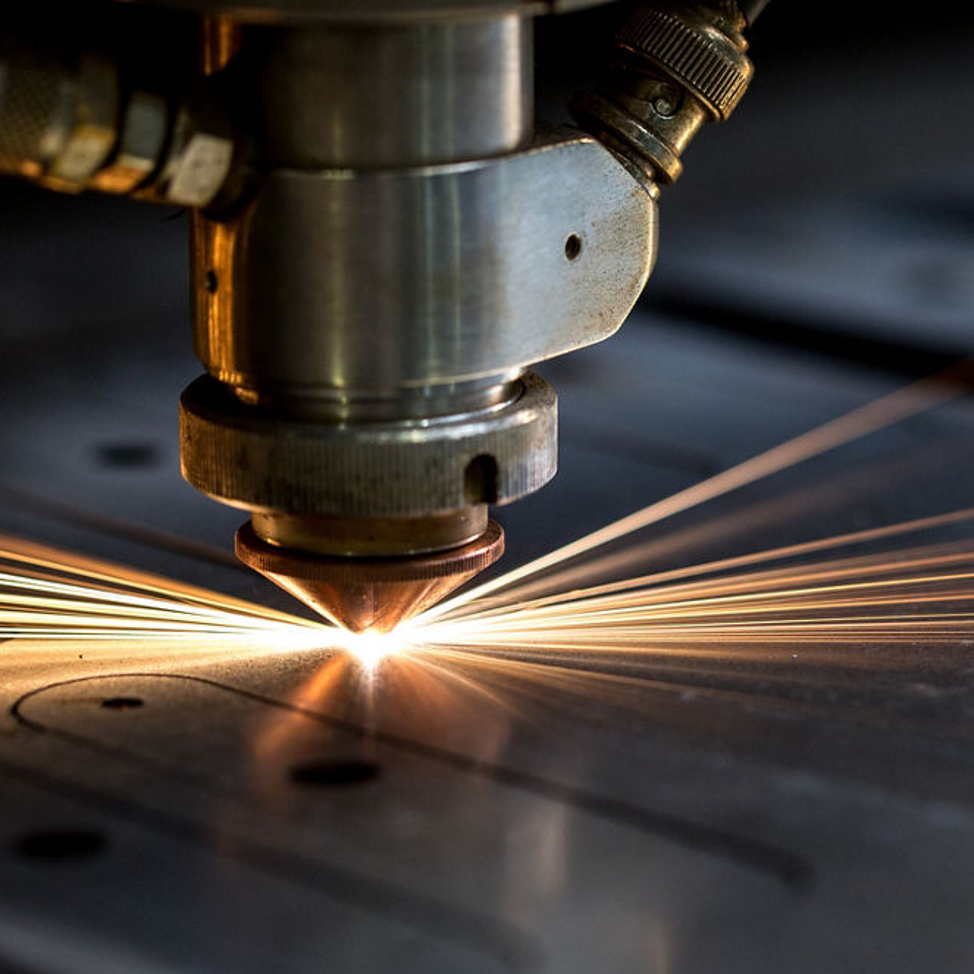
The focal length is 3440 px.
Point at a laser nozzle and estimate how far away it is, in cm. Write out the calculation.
Location: (369, 578)
Edge pixels: (241, 561), (494, 563)
Apparent size = sqrt((494 - 241)^2 + (563 - 561)^2) = 253 px
Physical size: about 2.8 cm
Distance = focal length * physical size / apparent size = 3440 * 2.8 / 253 = 38.1 cm
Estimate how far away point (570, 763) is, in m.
0.371
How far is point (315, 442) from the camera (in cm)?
36.2
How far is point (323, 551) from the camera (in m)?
0.376
